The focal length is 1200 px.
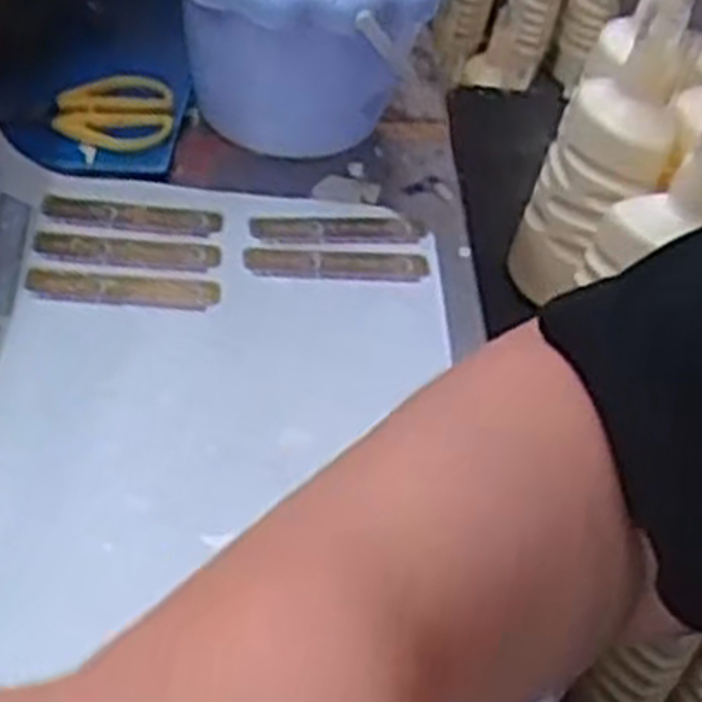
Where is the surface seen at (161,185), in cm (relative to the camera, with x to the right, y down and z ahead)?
(-10.1, -8.8, 63.8)

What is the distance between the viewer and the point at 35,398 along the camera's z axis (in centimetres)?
51.7

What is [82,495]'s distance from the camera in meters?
0.48

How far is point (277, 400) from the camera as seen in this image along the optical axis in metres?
0.54

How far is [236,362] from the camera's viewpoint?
1.823 ft

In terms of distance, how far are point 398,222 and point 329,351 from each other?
0.12m

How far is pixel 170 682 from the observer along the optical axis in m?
0.19

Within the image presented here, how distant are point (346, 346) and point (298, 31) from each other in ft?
0.52

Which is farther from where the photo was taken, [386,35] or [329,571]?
[386,35]

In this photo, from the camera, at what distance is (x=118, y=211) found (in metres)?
0.62

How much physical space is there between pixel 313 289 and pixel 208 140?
0.457 feet

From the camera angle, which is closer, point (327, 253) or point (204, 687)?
point (204, 687)

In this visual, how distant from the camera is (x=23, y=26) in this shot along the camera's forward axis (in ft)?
2.24

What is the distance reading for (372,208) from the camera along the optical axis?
0.66m

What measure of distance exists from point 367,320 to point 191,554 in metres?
0.17

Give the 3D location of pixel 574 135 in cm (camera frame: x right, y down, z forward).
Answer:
(17.1, -16.6, 95.7)

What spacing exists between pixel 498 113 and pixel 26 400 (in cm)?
94.0

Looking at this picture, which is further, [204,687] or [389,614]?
[389,614]

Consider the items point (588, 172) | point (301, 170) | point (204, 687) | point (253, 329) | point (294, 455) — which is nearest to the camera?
point (204, 687)

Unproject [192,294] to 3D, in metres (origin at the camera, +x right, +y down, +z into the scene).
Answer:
(-0.076, -0.027, 0.578)

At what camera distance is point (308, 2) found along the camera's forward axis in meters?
0.59

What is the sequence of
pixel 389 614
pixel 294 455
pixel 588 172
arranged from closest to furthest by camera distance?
pixel 389 614 < pixel 294 455 < pixel 588 172

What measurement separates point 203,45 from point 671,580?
41.3cm
